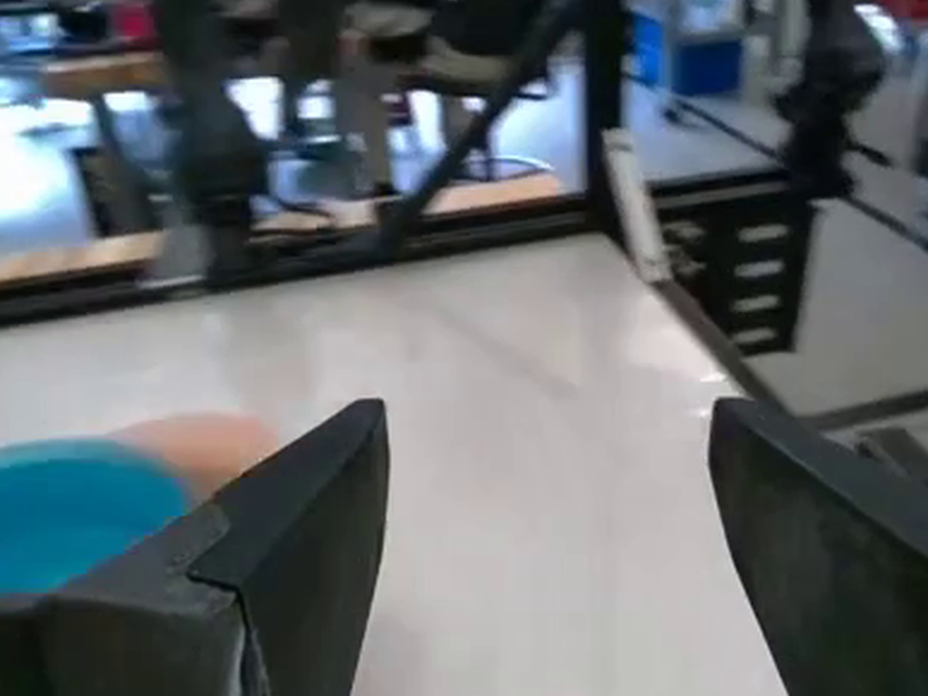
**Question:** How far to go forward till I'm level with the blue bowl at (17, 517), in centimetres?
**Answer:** The blue bowl at (17, 517) is 18.7 centimetres ahead.

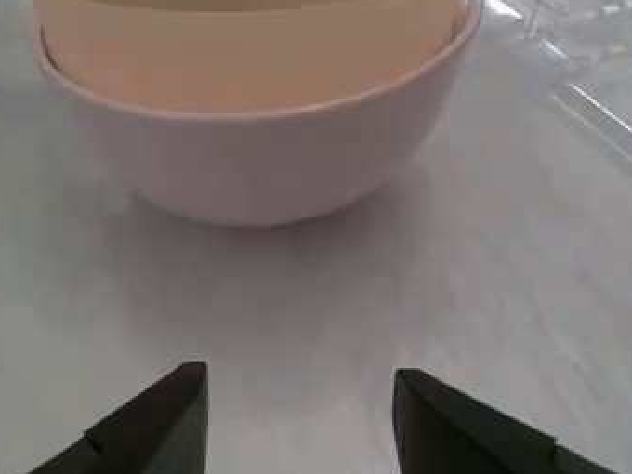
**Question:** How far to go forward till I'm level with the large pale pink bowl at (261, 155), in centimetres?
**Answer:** The large pale pink bowl at (261, 155) is 11.5 centimetres ahead.

